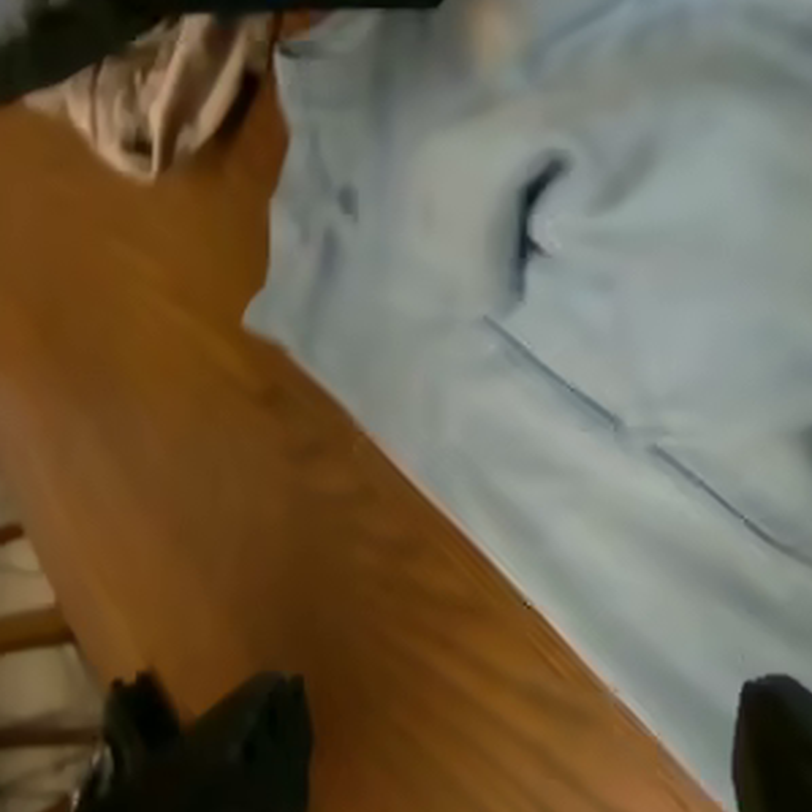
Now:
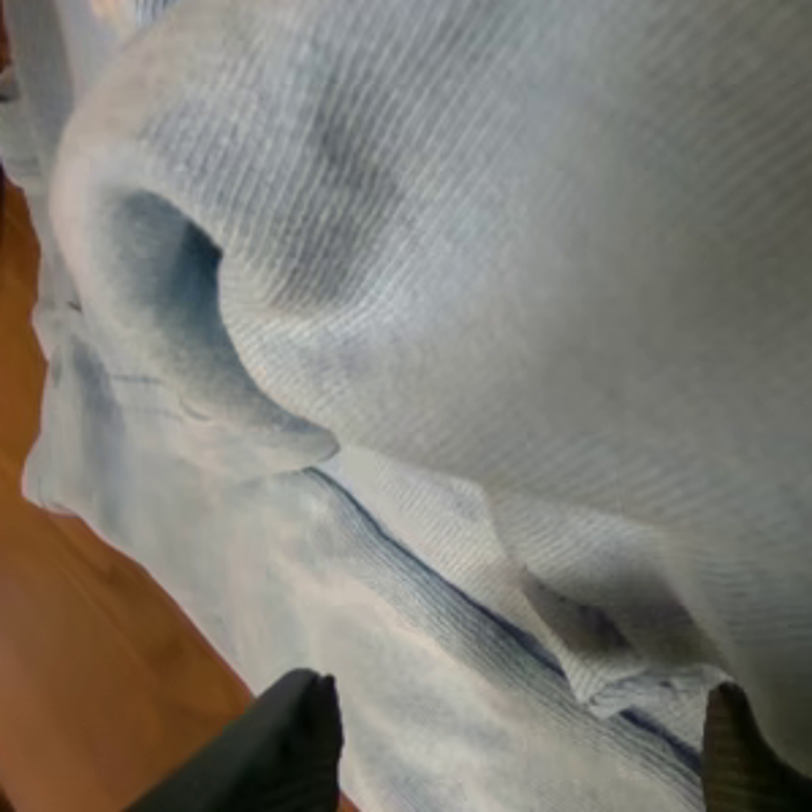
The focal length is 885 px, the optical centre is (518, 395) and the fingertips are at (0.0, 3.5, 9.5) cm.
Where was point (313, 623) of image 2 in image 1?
[450, 419]
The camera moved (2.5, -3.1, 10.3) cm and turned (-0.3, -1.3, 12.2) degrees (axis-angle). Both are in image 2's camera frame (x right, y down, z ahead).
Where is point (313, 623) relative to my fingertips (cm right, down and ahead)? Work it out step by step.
In image 1: (450, 419)
Lens distortion: small
Corrected for the turn = (450, 419) rotated by (0.3, 1.3, -12.2) degrees = (476, 426)
Disparity in y = 426 - 623 = -197 px
Pixels from centre = 426 - 395 = 31 px
Depth = (focal length · move down - pixels from centre · move ahead) / disparity = (885 · (-3.1) - 31 · 10.3) / (-197) = (-2743.5 - 319.3) / (-197) = -3062.8 / (-197) = 15.5 cm
Right of the camera = (x - centre x) · depth / focal length = (313 - 518) · 15.5 / 885 = -3.6 cm
Down from the camera = (y - centre y) · depth / focal length = (623 - 395) · 15.5 / 885 = 4.0 cm
Offset = (right, down, depth) - fingertips = (-3.6, 4.0, 15.5) - (0.0, 3.5, 9.5) = (-3.6, 0.5, 6.0) cm
Would closing now pinch that exact spot? no
